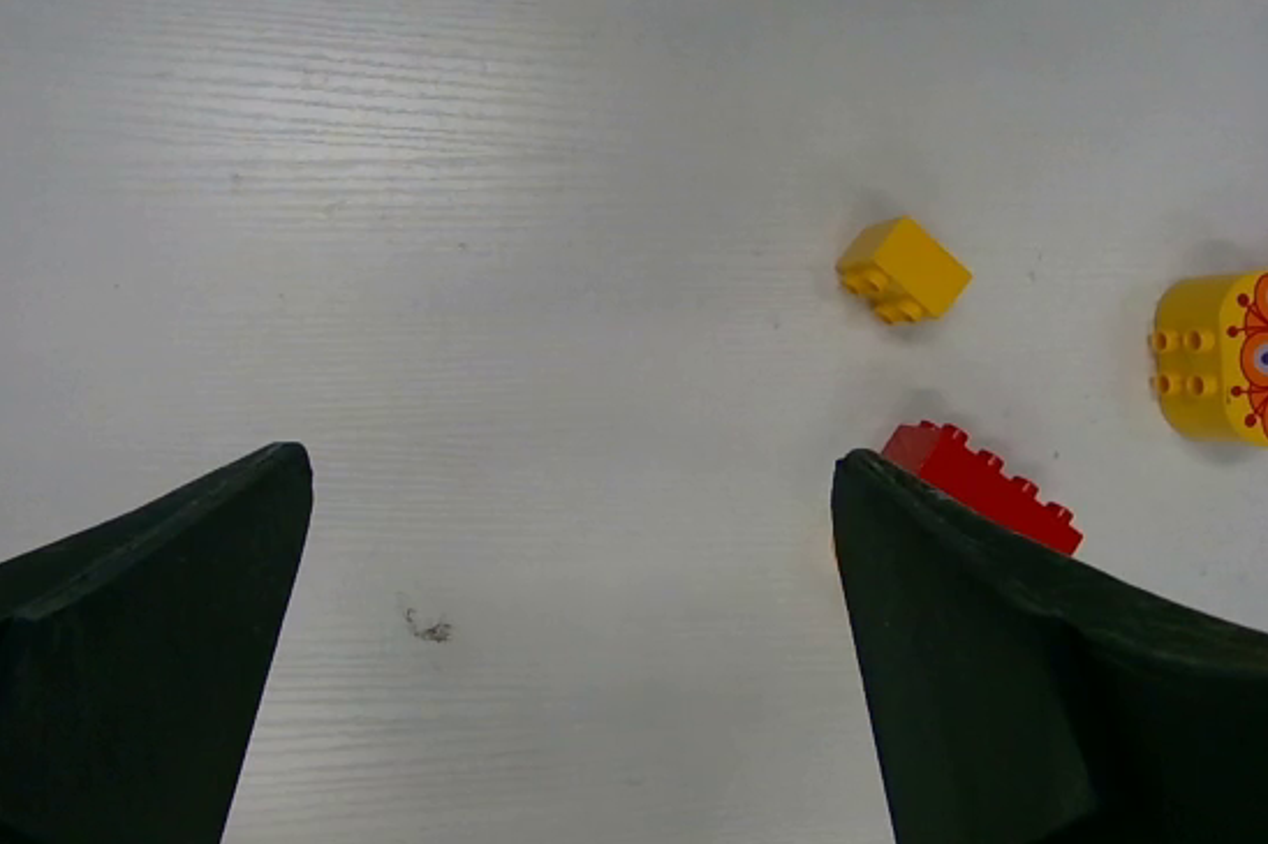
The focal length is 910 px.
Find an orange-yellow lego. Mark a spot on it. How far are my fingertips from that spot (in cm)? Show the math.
Where the fingertips would meet: pixel (563, 466), depth ≈ 14.9 cm
Orange-yellow lego: pixel (896, 267), depth ≈ 29.3 cm
Ahead = object depth - fingertip depth = 29.3 - 14.9 = 14.4 cm
Right of the fingertips ≈ 10.3 cm
Down from the fingertips ≈ -4.8 cm
Distance = sqrt(ahead^2 + right^2 + down^2) = sqrt(14.4^2 + 10.3^2 + (-4.8)^2) = 18.3 cm
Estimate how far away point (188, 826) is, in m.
0.107
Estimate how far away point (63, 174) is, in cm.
28.7
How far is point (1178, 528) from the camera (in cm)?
34.1
